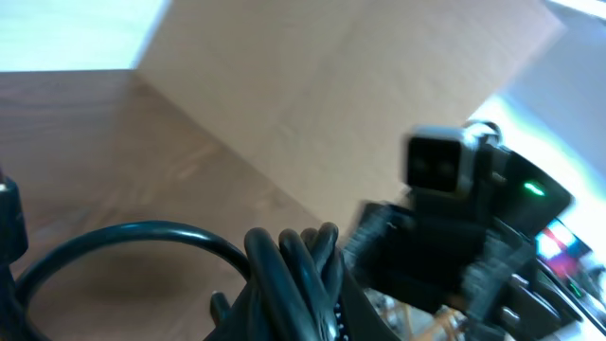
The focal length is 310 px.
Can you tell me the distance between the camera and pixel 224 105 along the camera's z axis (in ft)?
2.872

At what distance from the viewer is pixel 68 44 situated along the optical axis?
63.1 centimetres

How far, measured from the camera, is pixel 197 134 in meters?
0.846

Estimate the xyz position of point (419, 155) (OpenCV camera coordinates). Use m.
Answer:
(0.083, -0.011, 0.223)

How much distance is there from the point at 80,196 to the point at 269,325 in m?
0.527

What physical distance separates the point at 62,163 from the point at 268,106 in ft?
1.640

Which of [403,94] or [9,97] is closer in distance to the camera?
[9,97]

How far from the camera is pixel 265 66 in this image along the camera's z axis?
2.727 feet

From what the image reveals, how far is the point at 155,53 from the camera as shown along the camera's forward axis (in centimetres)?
85.7

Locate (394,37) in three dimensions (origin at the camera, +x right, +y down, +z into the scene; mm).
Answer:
(226, -338, 775)

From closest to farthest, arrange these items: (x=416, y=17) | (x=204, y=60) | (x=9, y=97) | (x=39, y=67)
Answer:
(x=9, y=97)
(x=39, y=67)
(x=416, y=17)
(x=204, y=60)

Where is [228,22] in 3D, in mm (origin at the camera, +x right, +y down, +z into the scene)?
(-202, -393, 809)

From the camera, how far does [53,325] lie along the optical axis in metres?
0.329

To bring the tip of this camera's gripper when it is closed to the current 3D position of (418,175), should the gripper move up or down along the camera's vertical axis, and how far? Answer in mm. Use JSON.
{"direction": "up", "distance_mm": 30}

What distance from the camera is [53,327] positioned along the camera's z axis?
0.328 metres

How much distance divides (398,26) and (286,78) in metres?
0.312

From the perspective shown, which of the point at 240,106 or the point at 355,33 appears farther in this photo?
the point at 240,106

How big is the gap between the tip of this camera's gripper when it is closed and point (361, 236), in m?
0.126

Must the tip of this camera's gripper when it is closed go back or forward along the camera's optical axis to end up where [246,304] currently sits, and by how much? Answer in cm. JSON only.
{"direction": "back", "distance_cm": 3.0}

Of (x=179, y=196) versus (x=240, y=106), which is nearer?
(x=179, y=196)

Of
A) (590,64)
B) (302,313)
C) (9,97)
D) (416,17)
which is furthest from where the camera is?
(590,64)

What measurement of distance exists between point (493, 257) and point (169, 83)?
904 millimetres

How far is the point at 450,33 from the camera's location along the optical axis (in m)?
0.763

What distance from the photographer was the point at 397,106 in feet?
2.708

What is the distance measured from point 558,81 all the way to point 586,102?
0.422 metres

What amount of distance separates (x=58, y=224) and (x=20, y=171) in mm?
102

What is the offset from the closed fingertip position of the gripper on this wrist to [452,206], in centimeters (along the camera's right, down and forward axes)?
(11.0, -0.7, 13.3)
